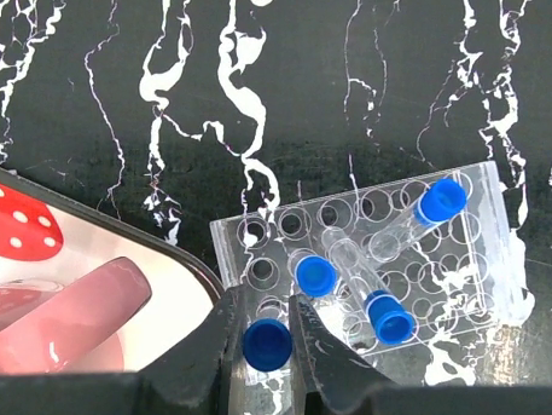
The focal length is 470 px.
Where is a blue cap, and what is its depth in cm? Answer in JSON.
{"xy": [267, 336], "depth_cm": 13.0}
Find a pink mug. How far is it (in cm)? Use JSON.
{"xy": [25, 327], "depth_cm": 12.7}
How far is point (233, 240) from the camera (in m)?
0.238
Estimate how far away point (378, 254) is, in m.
0.230
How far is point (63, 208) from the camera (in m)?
0.220
